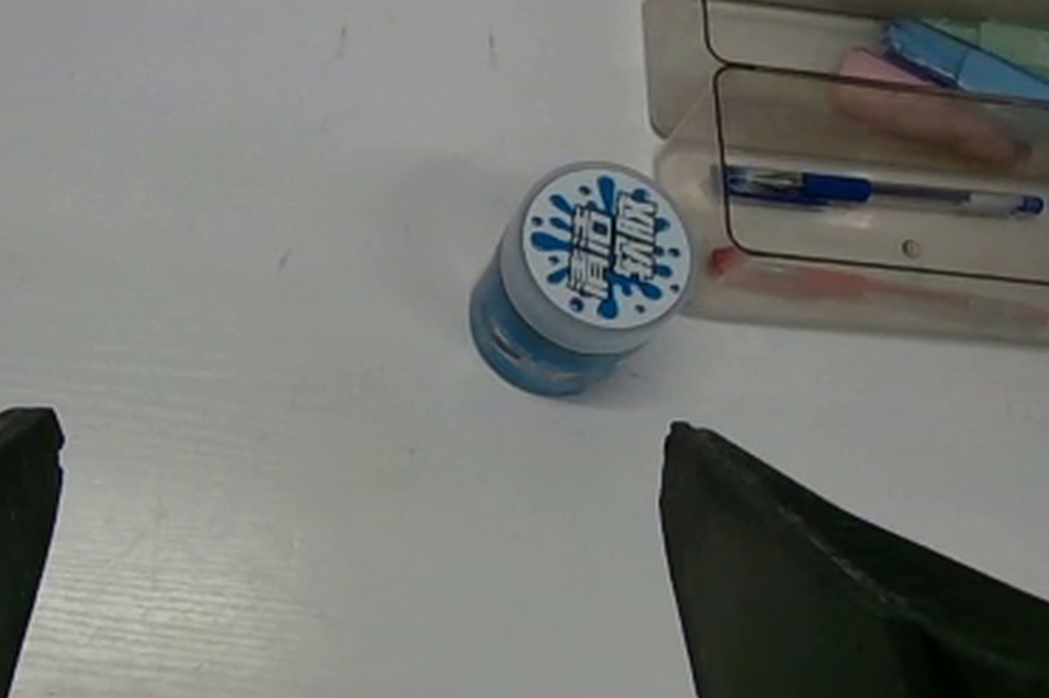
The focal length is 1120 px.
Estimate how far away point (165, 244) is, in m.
0.417
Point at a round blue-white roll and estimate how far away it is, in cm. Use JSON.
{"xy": [589, 272], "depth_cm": 36.5}
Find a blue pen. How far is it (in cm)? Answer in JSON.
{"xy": [753, 182], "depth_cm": 46.2}
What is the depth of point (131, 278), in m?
0.411
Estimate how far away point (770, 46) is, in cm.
49.6
